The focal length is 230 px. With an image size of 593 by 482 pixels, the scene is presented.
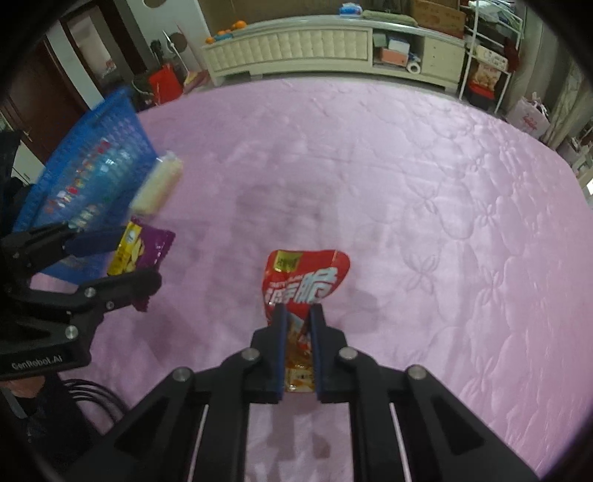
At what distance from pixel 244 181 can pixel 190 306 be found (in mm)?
140

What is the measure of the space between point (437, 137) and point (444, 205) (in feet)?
0.378

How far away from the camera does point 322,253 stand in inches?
5.15

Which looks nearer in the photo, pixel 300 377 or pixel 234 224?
pixel 300 377

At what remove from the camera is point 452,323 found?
14.5 cm

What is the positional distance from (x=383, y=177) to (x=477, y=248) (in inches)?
4.68

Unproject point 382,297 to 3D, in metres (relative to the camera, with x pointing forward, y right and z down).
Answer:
(0.163, 0.065, 0.035)

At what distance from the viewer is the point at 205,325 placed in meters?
0.175

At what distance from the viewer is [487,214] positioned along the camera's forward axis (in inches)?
6.84

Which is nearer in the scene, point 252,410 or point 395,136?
point 252,410

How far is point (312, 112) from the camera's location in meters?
0.270

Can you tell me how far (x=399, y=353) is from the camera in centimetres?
14.4

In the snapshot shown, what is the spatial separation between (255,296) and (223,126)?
0.261 metres

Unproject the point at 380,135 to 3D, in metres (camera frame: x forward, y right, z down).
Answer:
(0.234, 0.099, -0.140)

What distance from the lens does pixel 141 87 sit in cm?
112.1

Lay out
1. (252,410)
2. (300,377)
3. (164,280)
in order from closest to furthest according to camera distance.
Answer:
(300,377) → (252,410) → (164,280)

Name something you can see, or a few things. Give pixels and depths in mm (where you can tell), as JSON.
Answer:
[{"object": "red snack bag", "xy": [305, 281], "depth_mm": 125}, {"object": "cream cabinet", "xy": [315, 48]}]

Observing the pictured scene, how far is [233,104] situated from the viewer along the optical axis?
0.318 meters
